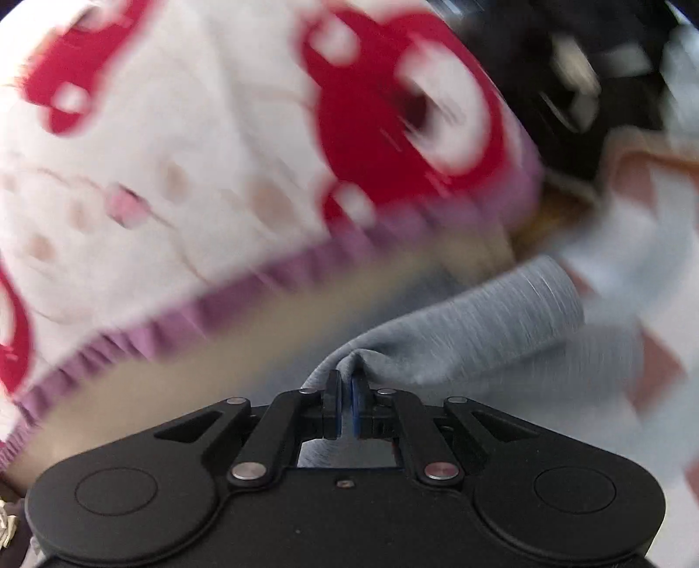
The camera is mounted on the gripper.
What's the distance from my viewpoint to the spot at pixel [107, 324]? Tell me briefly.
I'd say 30.5 centimetres.
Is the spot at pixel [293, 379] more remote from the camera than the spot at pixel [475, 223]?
yep
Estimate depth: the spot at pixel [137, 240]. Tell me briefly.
Somewhere near 27.3 centimetres.
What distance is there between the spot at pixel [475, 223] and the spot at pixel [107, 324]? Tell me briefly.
Best guess: 41.0 centimetres.
